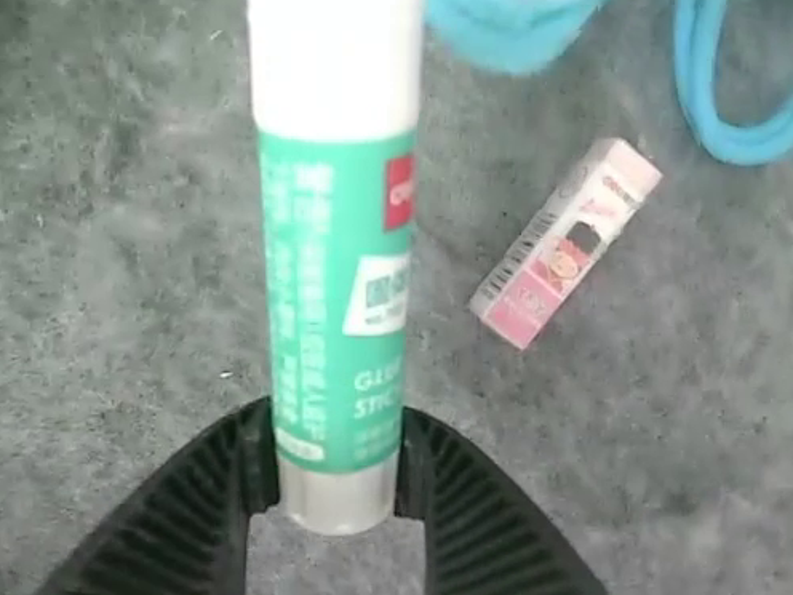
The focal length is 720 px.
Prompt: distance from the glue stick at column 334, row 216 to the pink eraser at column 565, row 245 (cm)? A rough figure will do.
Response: About 11 cm.

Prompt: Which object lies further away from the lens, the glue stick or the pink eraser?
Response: The pink eraser.

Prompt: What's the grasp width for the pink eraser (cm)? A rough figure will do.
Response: About 2 cm.

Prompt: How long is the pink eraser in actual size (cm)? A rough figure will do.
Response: About 6 cm.

